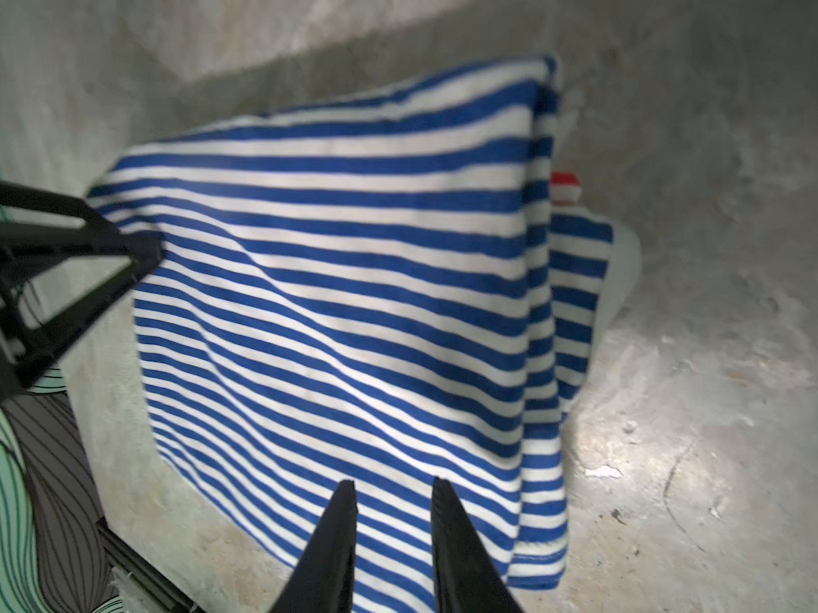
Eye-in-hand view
(1) In the wrist camera image, what side-to-side and up-down translation aligns the tool tip with the cloth at (369, 299)? (in millimeters)
Solution: left by 5mm and up by 37mm
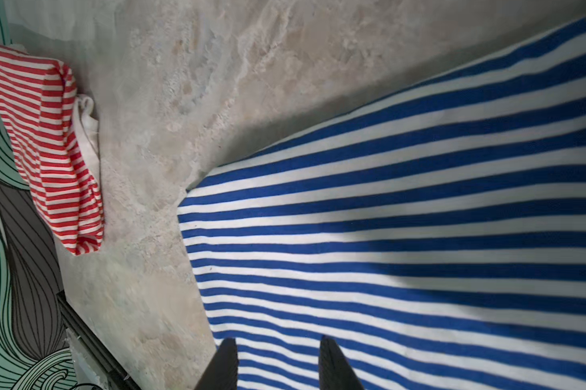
(2) In the wrist camera image, what side-to-side and up-down translation aligns the tool tip with the cloth at (32, 84)? (in millimeters)
Solution: left by 241mm and up by 61mm
